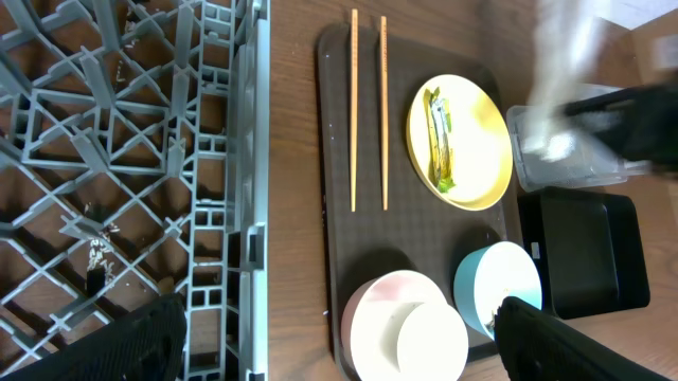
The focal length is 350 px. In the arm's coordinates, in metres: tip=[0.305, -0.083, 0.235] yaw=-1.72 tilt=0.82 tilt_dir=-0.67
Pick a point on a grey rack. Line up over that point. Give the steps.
Grey rack: pixel (231, 26)
Spot straight below the gripper: (211, 283)
Error right in the picture ≈ -0.006 m (measured in the arm's xy plane; from this camera angle, the point appears right of the landing spot)
Error up in the picture ≈ 0.243 m
Picture right, in the arm's axes = (cos(yaw), sin(yaw)) = (cos(-1.72), sin(-1.72)) = (-0.149, -0.989)
Picture up, in the arm's axes = (-sin(yaw), cos(yaw)) = (0.989, -0.149)
Move = error right × picture right + error up × picture up = -0.006 × (-0.149, -0.989) + 0.243 × (0.989, -0.149) = (0.241, -0.030) m
Goal = tip + move = (0.305, -0.083) + (0.241, -0.030) = (0.546, -0.113) m
Distance to move = √(0.241² + (-0.030)²) = 0.243 m
Lined up already (within 0.02 m)? 0.243 ≥ 0.02, so no
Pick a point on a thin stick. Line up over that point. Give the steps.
Thin stick: pixel (354, 127)
Spot straight below the gripper: (211, 283)
Error right in the picture ≈ 0.139 m
Error up in the picture ≈ 0.172 m
Picture right, in the arm's axes = (cos(yaw), sin(yaw)) = (cos(-1.72), sin(-1.72)) = (-0.149, -0.989)
Picture up, in the arm's axes = (-sin(yaw), cos(yaw)) = (0.989, -0.149)
Move = error right × picture right + error up × picture up = 0.139 × (-0.149, -0.989) + 0.172 × (0.989, -0.149) = (0.149, -0.163) m
Goal = tip + move = (0.305, -0.083) + (0.149, -0.163) = (0.454, -0.246) m
Distance to move = √(0.149² + (-0.163)²) = 0.221 m
Lined up already (within 0.02 m)? 0.221 ≥ 0.02, so no
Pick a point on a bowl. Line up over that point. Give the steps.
Bowl: pixel (498, 274)
Spot straight below the gripper: (211, 283)
Error right in the picture ≈ 0.334 m
Error up in the picture ≈ 0.009 m
Picture right, in the arm's axes = (cos(yaw), sin(yaw)) = (cos(-1.72), sin(-1.72)) = (-0.149, -0.989)
Picture up, in the arm's axes = (-sin(yaw), cos(yaw)) = (0.989, -0.149)
Move = error right × picture right + error up × picture up = 0.334 × (-0.149, -0.989) + 0.009 × (0.989, -0.149) = (-0.041, -0.332) m
Goal = tip + move = (0.305, -0.083) + (-0.041, -0.332) = (0.264, -0.415) m
Distance to move = √((-0.041)² + (-0.332)²) = 0.335 m
Lined up already (within 0.02 m)? 0.335 ≥ 0.02, so no
